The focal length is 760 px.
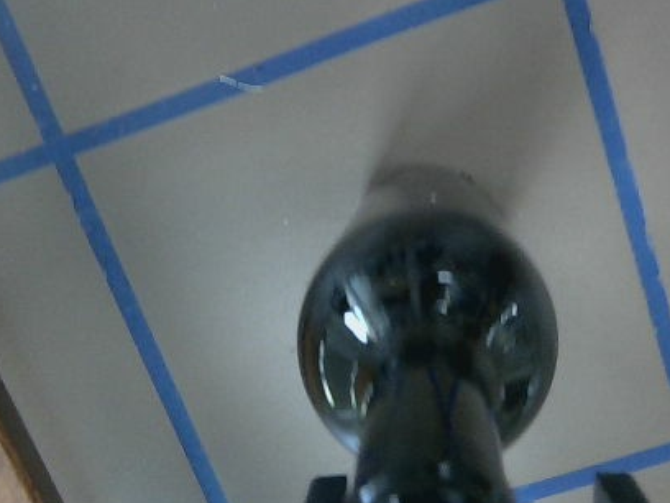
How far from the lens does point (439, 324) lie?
0.184 metres

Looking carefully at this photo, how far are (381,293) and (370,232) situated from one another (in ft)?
0.087

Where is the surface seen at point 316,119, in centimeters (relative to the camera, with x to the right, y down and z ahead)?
(-0.8, -6.0, 34.7)

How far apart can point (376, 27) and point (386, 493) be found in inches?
9.82

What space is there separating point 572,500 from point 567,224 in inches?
5.72

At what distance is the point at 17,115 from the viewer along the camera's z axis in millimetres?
363

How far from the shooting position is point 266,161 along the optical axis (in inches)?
13.96

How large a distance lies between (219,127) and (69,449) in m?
0.185

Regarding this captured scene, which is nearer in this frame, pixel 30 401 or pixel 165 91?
pixel 165 91

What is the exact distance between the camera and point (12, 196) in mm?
373

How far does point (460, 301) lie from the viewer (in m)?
0.189

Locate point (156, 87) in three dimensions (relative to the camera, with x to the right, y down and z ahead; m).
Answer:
(-0.080, -0.074, 0.352)

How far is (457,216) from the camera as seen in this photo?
0.713 ft

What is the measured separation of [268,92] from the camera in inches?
13.63

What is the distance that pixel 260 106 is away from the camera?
348mm

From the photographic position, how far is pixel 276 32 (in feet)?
1.111

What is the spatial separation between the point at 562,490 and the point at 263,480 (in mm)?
153

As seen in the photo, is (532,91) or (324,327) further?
(532,91)

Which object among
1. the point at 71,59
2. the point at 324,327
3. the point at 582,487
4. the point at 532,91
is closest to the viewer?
the point at 324,327

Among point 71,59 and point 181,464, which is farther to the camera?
point 181,464

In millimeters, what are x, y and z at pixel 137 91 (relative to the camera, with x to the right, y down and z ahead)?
(-89, -73, 353)

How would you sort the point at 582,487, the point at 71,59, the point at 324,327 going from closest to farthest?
the point at 324,327, the point at 71,59, the point at 582,487

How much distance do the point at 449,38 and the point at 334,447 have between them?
20.8 centimetres
